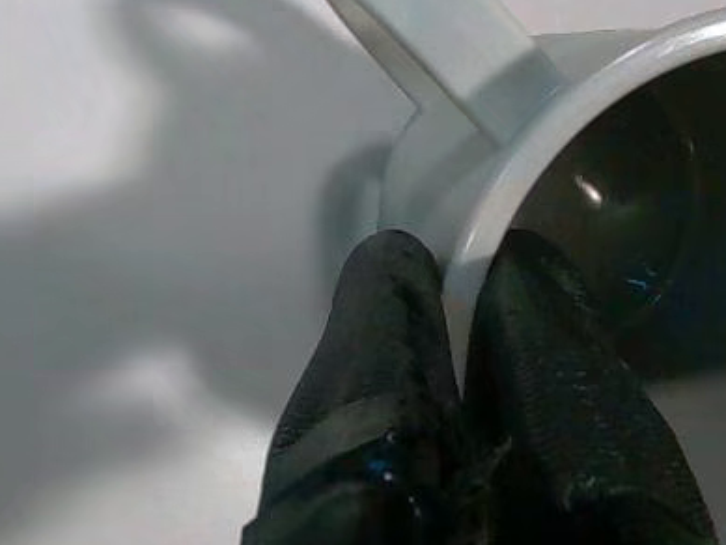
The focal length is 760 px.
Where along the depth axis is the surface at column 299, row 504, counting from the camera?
59 millimeters from the camera.
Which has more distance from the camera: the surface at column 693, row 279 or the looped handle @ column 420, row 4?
The farther one is the surface at column 693, row 279.
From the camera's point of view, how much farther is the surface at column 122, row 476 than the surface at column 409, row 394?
137 millimeters more distance.
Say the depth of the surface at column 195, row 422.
The depth is 201 millimeters.
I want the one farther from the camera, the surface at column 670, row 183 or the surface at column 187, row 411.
The surface at column 187, row 411 is the more distant one.
